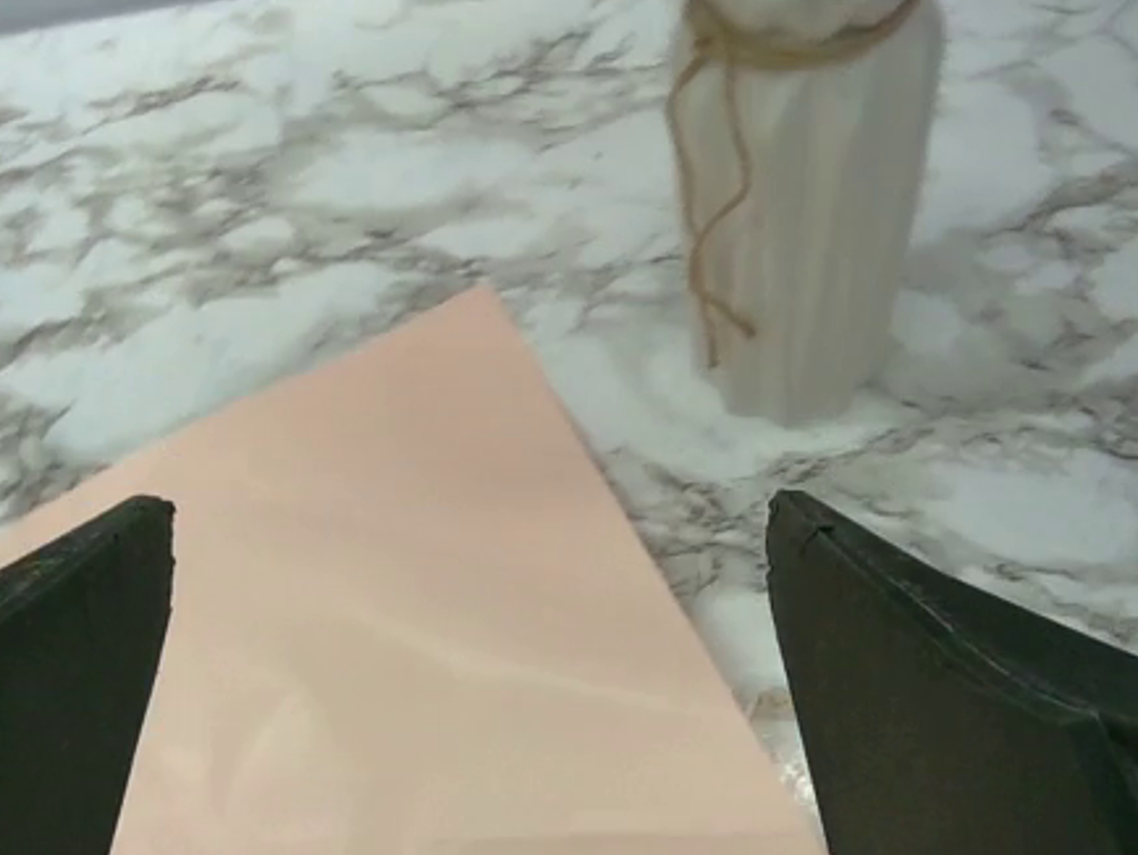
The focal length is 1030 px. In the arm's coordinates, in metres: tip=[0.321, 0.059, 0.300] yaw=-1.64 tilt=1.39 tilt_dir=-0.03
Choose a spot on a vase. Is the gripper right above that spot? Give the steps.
Vase: at (806, 85)
Going straight down, the gripper lands at: (642, 787)
Offset right in the image ~ 0.072 m
Offset up in the image ~ 0.144 m
Image right, in the arm's axes = (cos(yaw), sin(yaw)) = (cos(-1.64), sin(-1.64)) = (-0.069, -0.998)
Image up, in the arm's axes = (-sin(yaw), cos(yaw)) = (0.998, -0.069)
Move = offset right * image right + offset up * image up = 0.072 * (-0.069, -0.998) + 0.144 * (0.998, -0.069) = (0.139, -0.082) m
New position = tip + move = (0.321, 0.059) + (0.139, -0.082) = (0.460, -0.023) m
Distance to move = sqrt(0.139**2 + (-0.082)**2) = 0.161 m
Lined up (within 0.02 m)? 0.161 >= 0.02, so no
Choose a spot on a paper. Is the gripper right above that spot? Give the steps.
Paper: at (452, 761)
Going straight down, the gripper lands at: (642, 787)
Offset right in the image ~ -0.076 m
Offset up in the image ~ 0.013 m
Image right, in the arm's axes = (cos(yaw), sin(yaw)) = (cos(-1.64), sin(-1.64)) = (-0.069, -0.998)
Image up, in the arm's axes = (-sin(yaw), cos(yaw)) = (0.998, -0.069)
Move = offset right * image right + offset up * image up = -0.076 * (-0.069, -0.998) + 0.013 * (0.998, -0.069) = (0.018, 0.075) m
New position = tip + move = (0.321, 0.059) + (0.018, 0.075) = (0.339, 0.134) m
Distance to move = sqrt(0.018**2 + 0.075**2) = 0.077 m
Lined up (within 0.02 m)? 0.077 >= 0.02, so no
